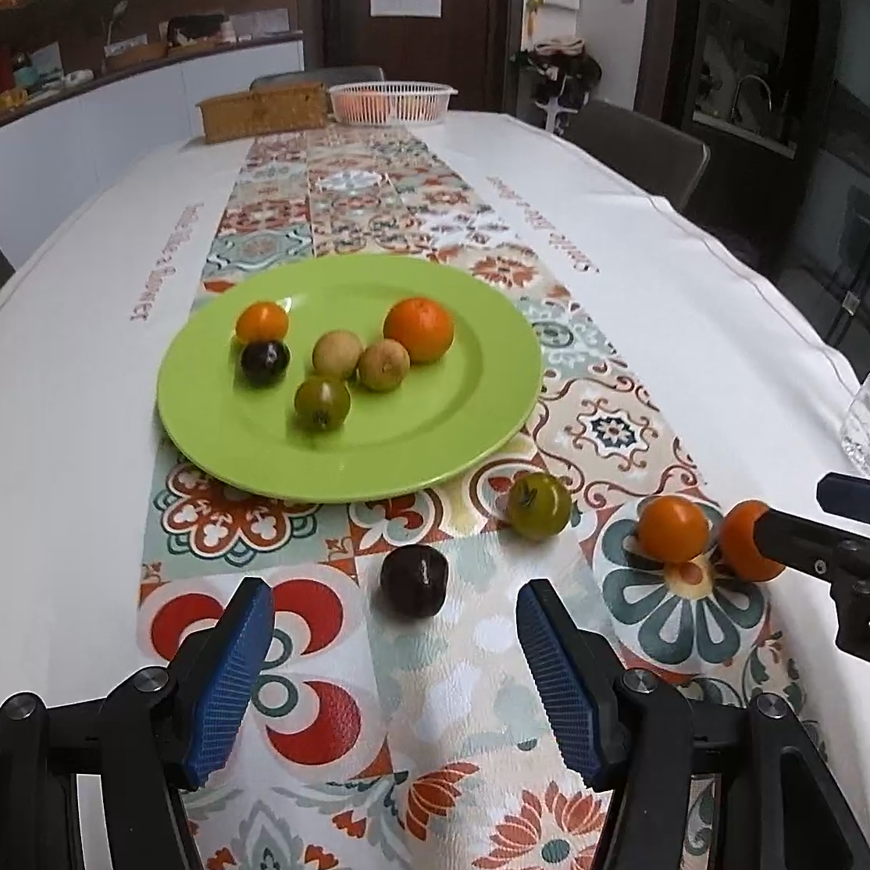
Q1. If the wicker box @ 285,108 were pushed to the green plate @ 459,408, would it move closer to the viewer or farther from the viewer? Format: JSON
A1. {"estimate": "closer"}

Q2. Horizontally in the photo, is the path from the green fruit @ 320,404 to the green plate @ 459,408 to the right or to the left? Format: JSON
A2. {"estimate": "right"}

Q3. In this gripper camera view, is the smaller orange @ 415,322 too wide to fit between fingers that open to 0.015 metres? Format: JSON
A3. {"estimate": true}

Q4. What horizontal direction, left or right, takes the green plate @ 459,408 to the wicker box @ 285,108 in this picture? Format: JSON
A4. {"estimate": "left"}

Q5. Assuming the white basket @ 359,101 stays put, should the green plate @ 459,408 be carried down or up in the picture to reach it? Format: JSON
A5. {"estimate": "up"}

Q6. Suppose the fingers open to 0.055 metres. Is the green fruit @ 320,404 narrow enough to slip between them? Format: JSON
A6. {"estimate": true}

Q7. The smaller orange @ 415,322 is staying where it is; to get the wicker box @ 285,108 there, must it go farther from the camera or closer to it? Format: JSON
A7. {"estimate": "closer"}

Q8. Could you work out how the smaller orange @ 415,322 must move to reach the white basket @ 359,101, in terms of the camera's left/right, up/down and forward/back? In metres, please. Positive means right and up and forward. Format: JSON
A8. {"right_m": -0.079, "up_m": 0.619, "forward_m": 0.475}

